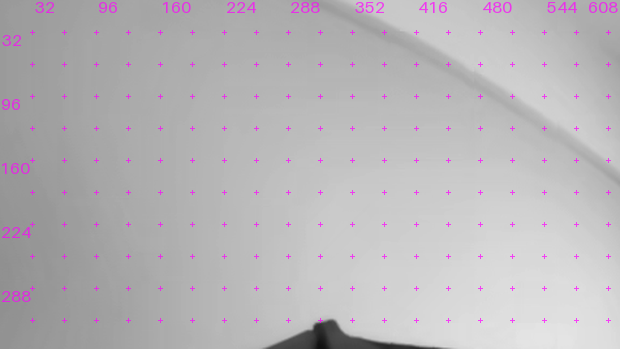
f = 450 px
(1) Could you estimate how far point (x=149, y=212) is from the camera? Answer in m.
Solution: Its depth is about 0.701 metres.
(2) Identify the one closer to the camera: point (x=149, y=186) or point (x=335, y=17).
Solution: Should be point (x=149, y=186).
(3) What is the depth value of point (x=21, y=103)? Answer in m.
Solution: Its depth is about 0.688 metres.
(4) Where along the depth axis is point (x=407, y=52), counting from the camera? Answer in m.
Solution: Somewhere near 0.897 metres.
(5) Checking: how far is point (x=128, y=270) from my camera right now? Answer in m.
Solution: That's 0.670 metres.
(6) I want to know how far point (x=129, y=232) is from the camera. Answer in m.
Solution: Roughly 0.686 metres from the viewpoint.
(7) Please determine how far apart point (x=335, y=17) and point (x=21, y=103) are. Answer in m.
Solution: Close to 0.627 metres.
